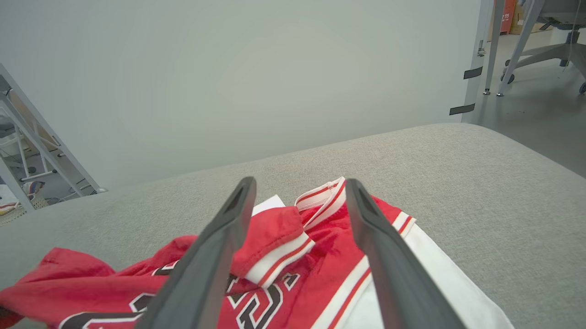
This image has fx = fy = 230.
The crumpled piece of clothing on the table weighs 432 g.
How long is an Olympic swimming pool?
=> 50 metres
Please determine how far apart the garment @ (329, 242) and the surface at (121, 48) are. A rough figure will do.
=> Looks like 0.64 meters.
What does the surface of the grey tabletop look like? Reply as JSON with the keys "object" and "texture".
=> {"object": "grey tabletop", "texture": "finely speckled"}
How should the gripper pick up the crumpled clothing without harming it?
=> Pinch a raised fold gently and lift slowly so the fabric doesn't snag or stretch.
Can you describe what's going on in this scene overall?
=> A two-fingered gripper is pointed at a crumpled piece of clothing lying on a grey surface. A pale, plain panel stands behind it, and parts of metal-framed furniture can be seen at the sides.
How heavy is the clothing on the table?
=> 432 g
